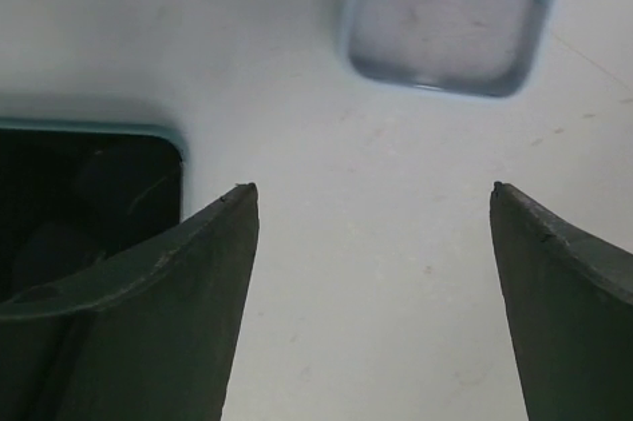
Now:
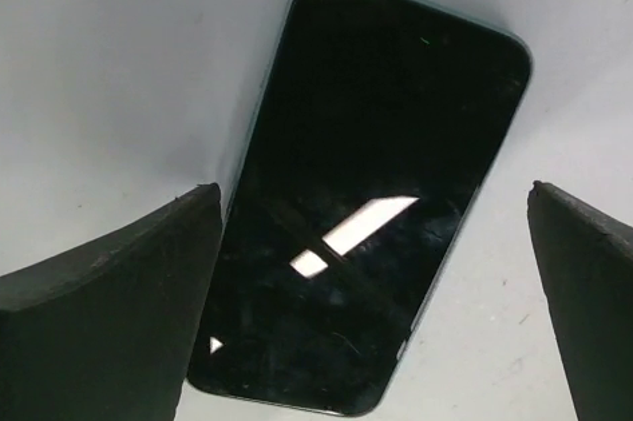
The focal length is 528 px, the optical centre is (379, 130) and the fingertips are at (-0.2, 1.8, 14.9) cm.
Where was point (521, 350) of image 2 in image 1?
[304, 361]
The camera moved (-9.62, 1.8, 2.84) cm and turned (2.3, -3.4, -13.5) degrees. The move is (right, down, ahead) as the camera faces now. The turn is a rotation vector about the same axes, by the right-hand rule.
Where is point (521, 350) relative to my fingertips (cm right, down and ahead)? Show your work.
In image 1: (304, 361)
Lens distortion: small
Without the rotation = (304, 361) rotated by (-2.3, 3.4, 13.5) degrees = (280, 364)
Parallax in x = 280 − 521 = -241 px
Pixels from centre = 280 − 379 = -99 px
Depth = (focal length × move right − pixels from centre × move ahead) ÷ parallax = (528 × (-9.62) − (-99) × 2.84) ÷ (-241) = (-5079.36 − (-281.16)) ÷ (-241) = -4798.2 ÷ (-241) = 19.9 cm
Right of the camera = (x − centre x) × depth ÷ focal length = (521 − 379) × 19.9 ÷ 528 = 5.4 cm
Down from the camera = (y − centre y) × depth ÷ focal length = (350 − 130) × 19.9 ÷ 528 = 8.3 cm
From the fingertips = (right, down, depth) − fingertips = (5.4, 8.3, 19.9) − (-0.2, 1.8, 14.9) = (5.6, 6.5, 5.0) cm
Is that point where the fingertips would close? no
